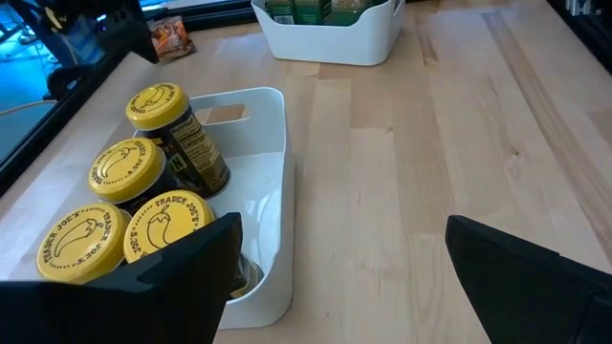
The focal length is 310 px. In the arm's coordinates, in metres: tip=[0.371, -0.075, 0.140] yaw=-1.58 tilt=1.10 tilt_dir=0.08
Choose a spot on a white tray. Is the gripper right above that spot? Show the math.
White tray: at (250, 139)
Where the gripper would land: (357, 341)
Error right in the picture ≈ -0.092 m
Error up in the picture ≈ 0.189 m
Picture right, in the arm's axes = (cos(yaw), sin(yaw)) = (cos(-1.58), sin(-1.58)) = (-0.009, -1.000)
Picture up, in the arm's axes = (-sin(yaw), cos(yaw)) = (1.000, -0.009)
Move = error right * picture right + error up * picture up = -0.092 * (-0.009, -1.000) + 0.189 * (1.000, -0.009) = (0.190, 0.090) m
Goal = tip + move = (0.371, -0.075) + (0.190, 0.090) = (0.561, 0.015) m
Length of the move = sqrt(0.190^2 + 0.090^2) = 0.210 m
Lined up (within 0.02 m)? 0.210 >= 0.02, so no
